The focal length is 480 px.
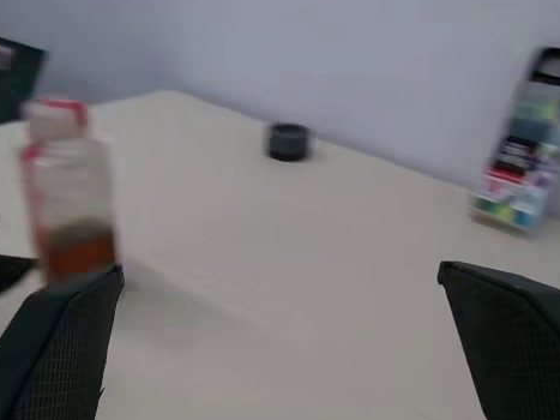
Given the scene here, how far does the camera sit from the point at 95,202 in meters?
0.319

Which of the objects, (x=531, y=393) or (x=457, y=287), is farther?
(x=457, y=287)

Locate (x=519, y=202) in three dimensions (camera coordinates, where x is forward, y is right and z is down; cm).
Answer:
(52.5, 25.1, -0.8)

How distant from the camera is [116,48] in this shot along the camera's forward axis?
88.8cm

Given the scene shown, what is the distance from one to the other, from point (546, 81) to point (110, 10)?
71.3 cm

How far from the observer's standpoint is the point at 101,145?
30.7 cm

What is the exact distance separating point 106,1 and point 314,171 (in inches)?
21.33

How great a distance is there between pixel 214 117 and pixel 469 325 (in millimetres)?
714

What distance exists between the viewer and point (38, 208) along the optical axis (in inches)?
11.85

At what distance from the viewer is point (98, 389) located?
80mm

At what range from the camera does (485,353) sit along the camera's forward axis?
89 millimetres

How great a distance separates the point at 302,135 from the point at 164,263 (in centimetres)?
30.1

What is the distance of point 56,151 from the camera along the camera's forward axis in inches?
11.32

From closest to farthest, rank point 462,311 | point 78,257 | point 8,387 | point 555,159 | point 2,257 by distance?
point 8,387 < point 462,311 < point 2,257 < point 78,257 < point 555,159

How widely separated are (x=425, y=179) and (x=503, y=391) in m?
0.583

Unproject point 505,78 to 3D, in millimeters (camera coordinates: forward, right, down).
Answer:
(576, 257, -150)

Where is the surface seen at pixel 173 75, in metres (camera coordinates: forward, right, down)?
(0.846, -0.191, -0.241)

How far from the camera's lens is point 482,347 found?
0.296 ft

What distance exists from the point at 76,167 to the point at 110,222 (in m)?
0.055

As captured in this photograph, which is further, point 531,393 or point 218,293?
point 218,293

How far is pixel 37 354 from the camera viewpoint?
0.199 ft

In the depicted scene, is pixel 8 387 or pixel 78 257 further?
pixel 78 257

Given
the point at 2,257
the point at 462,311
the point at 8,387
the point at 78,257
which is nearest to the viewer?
the point at 8,387
